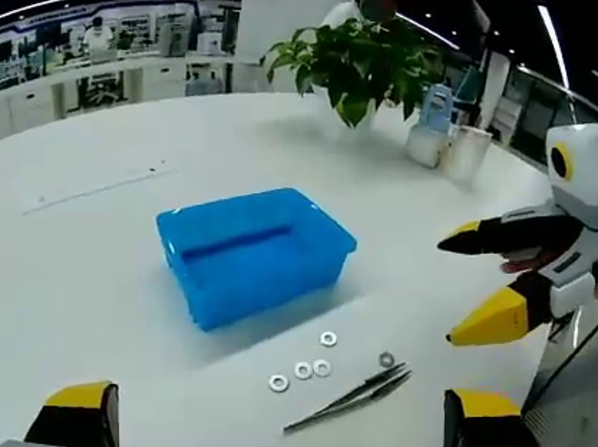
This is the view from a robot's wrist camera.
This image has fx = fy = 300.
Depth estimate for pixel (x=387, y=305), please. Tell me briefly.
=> The estimated depth of pixel (x=387, y=305) from the camera is 30 centimetres.
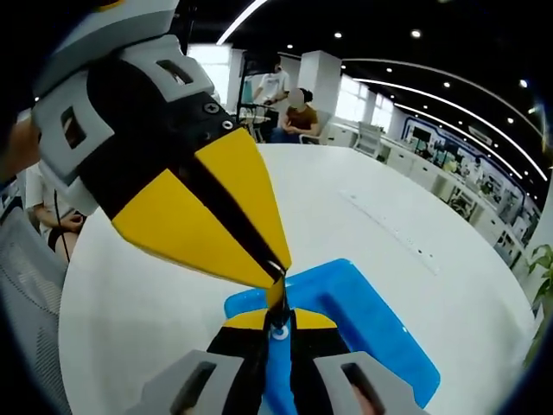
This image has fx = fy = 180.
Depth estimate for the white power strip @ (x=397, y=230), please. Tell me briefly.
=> The estimated depth of the white power strip @ (x=397, y=230) from the camera is 32 centimetres.
